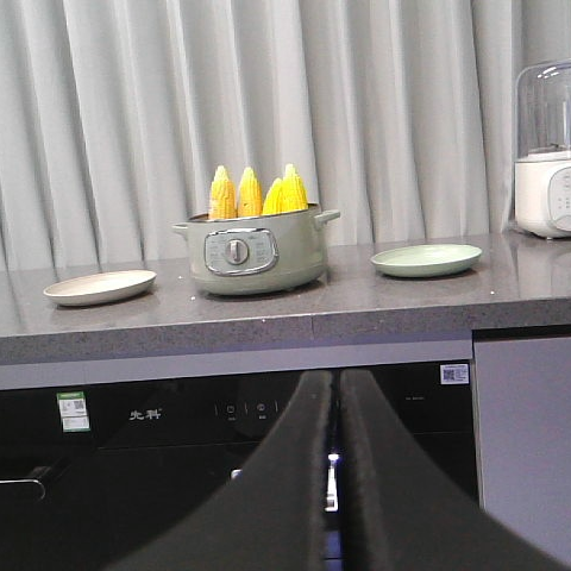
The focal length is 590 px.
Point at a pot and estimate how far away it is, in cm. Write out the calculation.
Position in the image: (273, 252)
Opposite edges: (189, 257), (323, 245)
Span in the image = sqrt((323 - 189)^2 + (257 - 245)^2) = 135 px
Physical span ≈ 23.6 cm
Depth = focal length * physical span / span in the image = 590 * 23.6 / 135 = 103.1 cm
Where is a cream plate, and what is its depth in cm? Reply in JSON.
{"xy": [119, 288], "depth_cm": 108.8}
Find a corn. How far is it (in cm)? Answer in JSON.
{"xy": [249, 205], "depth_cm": 110.7}
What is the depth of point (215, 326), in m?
0.878
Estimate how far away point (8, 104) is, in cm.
148.3
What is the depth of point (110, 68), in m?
1.462
